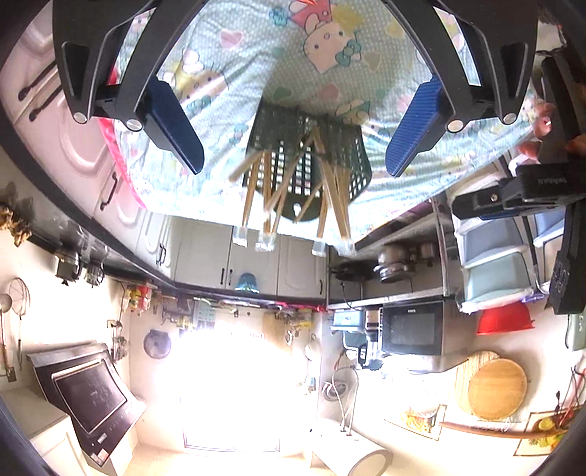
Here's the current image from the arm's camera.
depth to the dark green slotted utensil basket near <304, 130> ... 30.0 cm.
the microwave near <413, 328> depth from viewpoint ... 90.8 cm.
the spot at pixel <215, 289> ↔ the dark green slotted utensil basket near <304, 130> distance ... 153.8 cm.
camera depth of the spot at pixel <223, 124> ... 33.9 cm.
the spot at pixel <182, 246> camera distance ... 161.4 cm.
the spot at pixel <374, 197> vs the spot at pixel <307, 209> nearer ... The spot at pixel <307, 209>.
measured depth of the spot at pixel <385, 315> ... 109.6 cm.
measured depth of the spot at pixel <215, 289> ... 159.5 cm.
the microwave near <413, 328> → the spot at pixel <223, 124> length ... 110.3 cm.
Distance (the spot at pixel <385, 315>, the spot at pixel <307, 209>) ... 101.6 cm.
